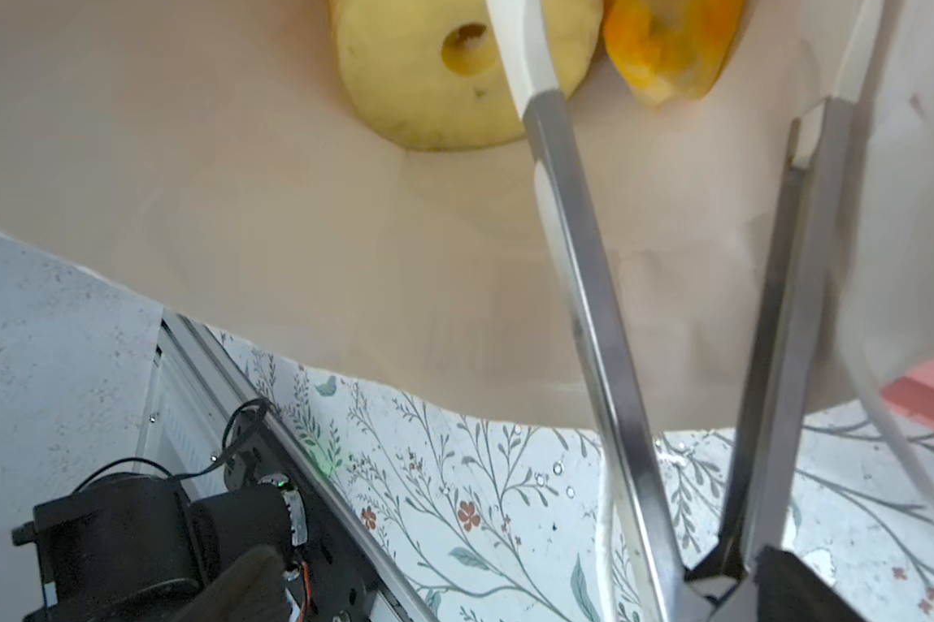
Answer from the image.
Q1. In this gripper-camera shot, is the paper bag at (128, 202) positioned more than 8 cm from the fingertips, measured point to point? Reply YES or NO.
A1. YES

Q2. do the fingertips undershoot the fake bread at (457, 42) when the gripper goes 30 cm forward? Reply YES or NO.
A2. NO

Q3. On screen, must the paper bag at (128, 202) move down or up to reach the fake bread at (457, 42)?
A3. Up

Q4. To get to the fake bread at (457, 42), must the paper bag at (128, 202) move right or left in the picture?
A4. Right

